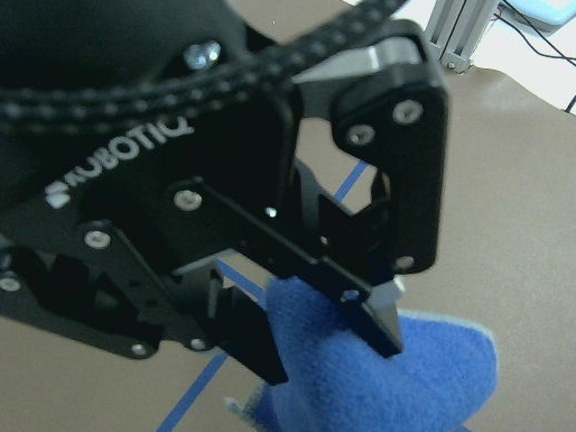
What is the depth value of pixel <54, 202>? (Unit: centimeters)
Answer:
12.0 cm.
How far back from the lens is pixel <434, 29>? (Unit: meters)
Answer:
0.608 m.
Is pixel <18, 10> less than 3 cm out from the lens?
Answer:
No.
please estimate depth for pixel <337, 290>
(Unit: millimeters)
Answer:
158 mm.
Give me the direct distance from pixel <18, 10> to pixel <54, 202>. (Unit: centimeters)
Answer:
4.8 cm.
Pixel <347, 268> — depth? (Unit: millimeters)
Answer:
153 mm.
